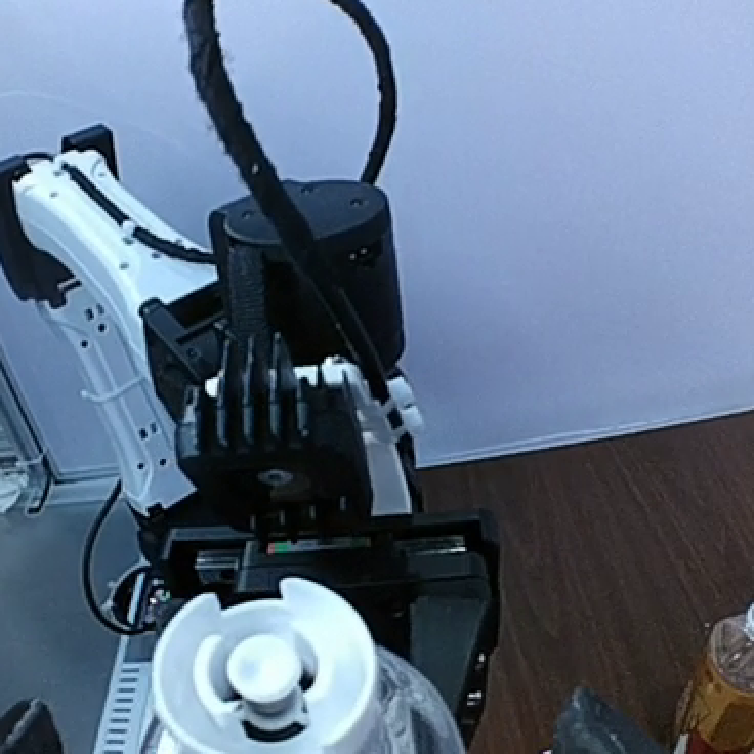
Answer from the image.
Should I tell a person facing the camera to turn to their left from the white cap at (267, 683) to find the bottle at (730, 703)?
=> Yes.
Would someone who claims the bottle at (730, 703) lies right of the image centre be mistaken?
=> No.
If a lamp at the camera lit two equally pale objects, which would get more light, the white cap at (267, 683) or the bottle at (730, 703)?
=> The white cap.
